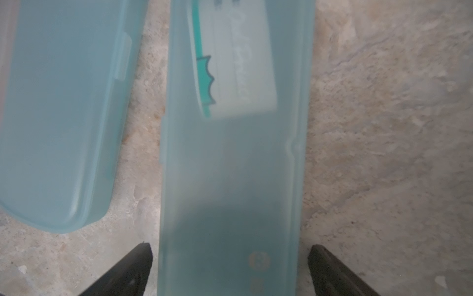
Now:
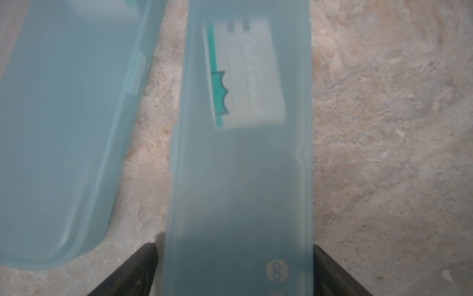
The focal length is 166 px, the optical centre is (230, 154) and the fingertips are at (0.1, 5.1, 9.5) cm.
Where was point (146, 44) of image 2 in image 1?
[131, 24]
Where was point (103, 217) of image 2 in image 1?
[106, 195]
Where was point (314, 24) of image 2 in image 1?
out of view
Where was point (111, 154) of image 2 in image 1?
[107, 140]
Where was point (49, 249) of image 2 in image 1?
[62, 216]
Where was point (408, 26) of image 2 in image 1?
out of view
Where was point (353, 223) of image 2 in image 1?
[341, 218]
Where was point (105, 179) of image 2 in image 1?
[103, 162]
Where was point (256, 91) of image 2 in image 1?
[245, 77]
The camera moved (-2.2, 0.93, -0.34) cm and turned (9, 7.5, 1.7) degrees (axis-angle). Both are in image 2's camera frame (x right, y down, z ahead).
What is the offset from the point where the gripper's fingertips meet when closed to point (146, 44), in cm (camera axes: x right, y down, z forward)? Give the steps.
Match in image 1: (131, 24)
Lens distortion: small
Without the rotation = (131, 24) rotated by (-9, -7.5, -1.7) degrees = (108, 56)
Parallax in x = 108 - 146 = -38 px
Pixels from centre = 108 - 230 = -122 px
Depth = (focal length · move right - pixels from centre · move ahead) / parallax = (166 · (-2.2) - (-122) · (-0.34)) / (-38) = (-365.2 - 41.48) / (-38) = -406.68 / (-38) = 10.7 cm
Right of the camera ≈ -5.4 cm
Down from the camera ≈ -6.6 cm
Offset = (right, down, depth) - fingertips = (-5.4, -6.6, 10.7) - (0.1, 5.1, 9.5) = (-5.5, -11.7, 1.2) cm
Would the fingertips close on that exact spot? no
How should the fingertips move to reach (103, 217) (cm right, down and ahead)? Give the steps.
Match in image 1: (106, 195)
Lens distortion: small
Without the rotation = (106, 195) rotated by (-9, -7.5, -1.7) degrees = (61, 236)
Parallax in x = 61 - 103 = -42 px
Pixels from centre = 61 - 230 = -169 px
Depth = (focal length · move right - pixels from centre · move ahead) / parallax = (166 · (-2.2) - (-169) · (-0.34)) / (-42) = (-365.2 - 57.46) / (-42) = -422.66 / (-42) = 10.1 cm
Right of the camera ≈ -7.7 cm
Down from the camera ≈ 3.5 cm
Offset = (right, down, depth) - fingertips = (-7.7, 3.5, 10.1) - (0.1, 5.1, 9.5) = (-7.8, -1.6, 0.6) cm
Would the fingertips close on that exact spot? no
